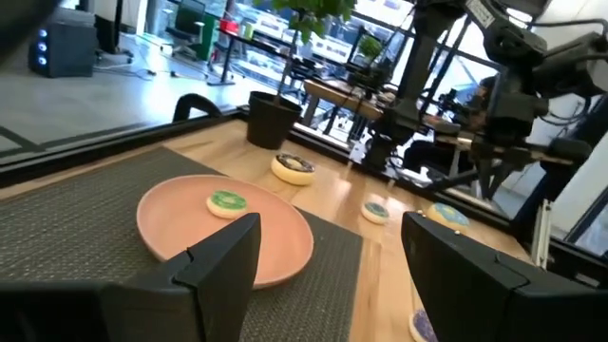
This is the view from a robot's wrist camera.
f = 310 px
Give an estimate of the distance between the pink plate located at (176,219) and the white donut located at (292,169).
24.3 centimetres
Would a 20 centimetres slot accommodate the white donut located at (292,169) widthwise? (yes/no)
yes
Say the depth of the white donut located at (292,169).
54.5 centimetres
